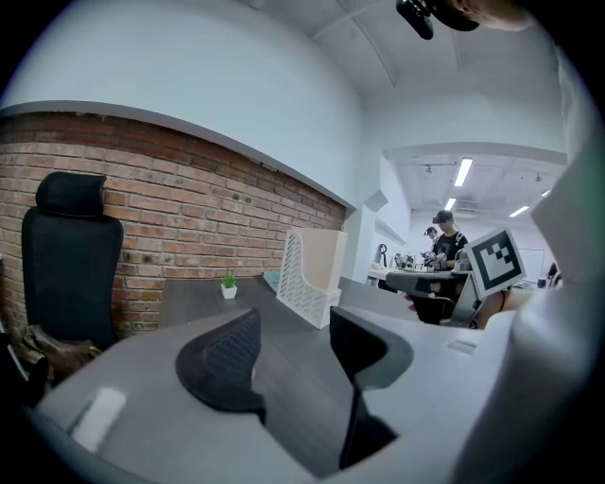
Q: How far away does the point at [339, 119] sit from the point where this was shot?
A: 1042 millimeters
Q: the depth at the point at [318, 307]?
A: 434 millimeters
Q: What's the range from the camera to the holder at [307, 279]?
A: 486 millimeters
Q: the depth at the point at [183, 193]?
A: 517 millimeters
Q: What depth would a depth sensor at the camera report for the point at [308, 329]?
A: 406 millimeters
